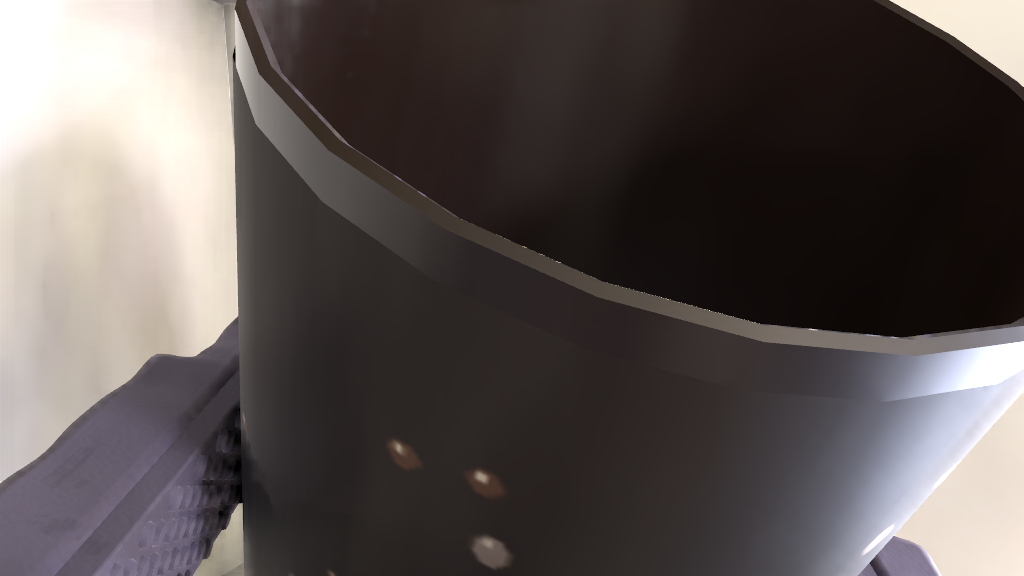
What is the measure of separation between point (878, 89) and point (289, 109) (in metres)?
0.093

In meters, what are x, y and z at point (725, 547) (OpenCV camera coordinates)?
(0.020, 0.024, 0.090)

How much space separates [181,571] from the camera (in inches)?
4.97

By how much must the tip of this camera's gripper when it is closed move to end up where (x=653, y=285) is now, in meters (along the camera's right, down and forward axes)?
(0.023, -0.026, -0.007)

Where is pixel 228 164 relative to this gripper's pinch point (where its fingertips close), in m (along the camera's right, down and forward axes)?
(-0.100, -0.068, 0.151)

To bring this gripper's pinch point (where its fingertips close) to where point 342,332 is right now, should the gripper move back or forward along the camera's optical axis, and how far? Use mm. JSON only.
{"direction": "back", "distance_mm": 96}

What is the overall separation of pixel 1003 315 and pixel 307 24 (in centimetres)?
9.0

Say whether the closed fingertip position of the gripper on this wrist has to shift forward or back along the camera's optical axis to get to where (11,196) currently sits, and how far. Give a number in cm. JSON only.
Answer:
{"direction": "forward", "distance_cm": 5.6}

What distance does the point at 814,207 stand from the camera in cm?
15.2

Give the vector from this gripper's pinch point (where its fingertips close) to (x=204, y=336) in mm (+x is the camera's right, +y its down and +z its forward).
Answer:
(-102, -10, 133)

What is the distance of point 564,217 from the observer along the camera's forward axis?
17.4 centimetres

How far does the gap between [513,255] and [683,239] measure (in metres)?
0.102

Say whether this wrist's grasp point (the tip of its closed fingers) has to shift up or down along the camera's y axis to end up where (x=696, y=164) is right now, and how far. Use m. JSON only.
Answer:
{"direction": "up", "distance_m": 0.047}

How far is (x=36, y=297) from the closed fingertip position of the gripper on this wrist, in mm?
140

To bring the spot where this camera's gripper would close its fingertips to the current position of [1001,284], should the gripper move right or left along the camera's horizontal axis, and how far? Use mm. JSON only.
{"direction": "right", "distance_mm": 55}

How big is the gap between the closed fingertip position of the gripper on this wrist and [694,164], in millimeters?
58

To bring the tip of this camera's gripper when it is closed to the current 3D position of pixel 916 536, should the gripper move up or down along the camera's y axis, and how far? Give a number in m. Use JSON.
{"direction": "down", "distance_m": 0.040}

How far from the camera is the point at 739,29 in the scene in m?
0.150

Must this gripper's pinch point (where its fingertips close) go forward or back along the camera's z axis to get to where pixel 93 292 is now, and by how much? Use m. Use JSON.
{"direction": "forward", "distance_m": 0.083}

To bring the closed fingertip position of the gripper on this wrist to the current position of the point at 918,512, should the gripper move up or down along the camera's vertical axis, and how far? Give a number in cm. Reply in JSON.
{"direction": "down", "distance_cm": 3.3}
